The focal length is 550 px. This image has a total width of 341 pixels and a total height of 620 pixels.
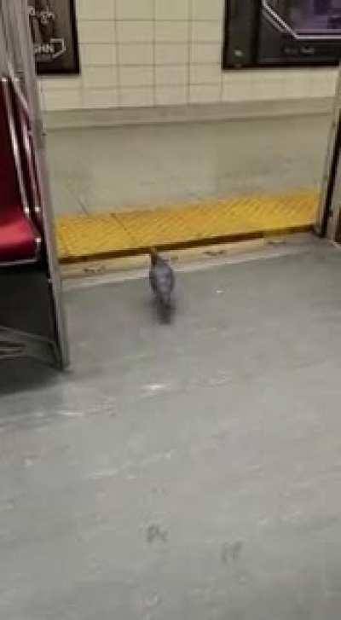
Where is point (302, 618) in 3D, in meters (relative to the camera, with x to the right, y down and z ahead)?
(0.27, 0.63, 1.12)

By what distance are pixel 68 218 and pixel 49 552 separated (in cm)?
183

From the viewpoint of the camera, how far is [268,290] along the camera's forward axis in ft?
7.48

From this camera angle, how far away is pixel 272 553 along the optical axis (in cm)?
124

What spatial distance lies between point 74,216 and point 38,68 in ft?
6.17

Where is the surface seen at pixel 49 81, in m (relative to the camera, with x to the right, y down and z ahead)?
(-0.90, -1.71, 4.09)

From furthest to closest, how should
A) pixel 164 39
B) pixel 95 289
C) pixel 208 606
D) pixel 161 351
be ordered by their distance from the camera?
1. pixel 164 39
2. pixel 95 289
3. pixel 161 351
4. pixel 208 606

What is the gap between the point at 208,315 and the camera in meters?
2.11

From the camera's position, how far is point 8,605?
1.14 metres

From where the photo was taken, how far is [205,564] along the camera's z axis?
1.21 metres

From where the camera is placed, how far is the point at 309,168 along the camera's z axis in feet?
11.6

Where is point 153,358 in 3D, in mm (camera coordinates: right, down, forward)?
(-57, 167, 1876)

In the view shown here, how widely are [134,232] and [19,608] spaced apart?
176 centimetres

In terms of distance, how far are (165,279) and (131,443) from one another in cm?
76

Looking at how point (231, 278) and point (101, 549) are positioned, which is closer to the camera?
point (101, 549)

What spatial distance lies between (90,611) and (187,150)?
3275mm

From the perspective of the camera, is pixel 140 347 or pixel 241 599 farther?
pixel 140 347

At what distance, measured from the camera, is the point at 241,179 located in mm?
3328

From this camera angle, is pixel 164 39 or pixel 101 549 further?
pixel 164 39

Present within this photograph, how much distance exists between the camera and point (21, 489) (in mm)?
1400

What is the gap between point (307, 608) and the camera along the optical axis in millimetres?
1136

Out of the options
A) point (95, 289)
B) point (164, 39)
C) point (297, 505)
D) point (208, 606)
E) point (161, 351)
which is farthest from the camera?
point (164, 39)

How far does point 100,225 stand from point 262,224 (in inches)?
31.2
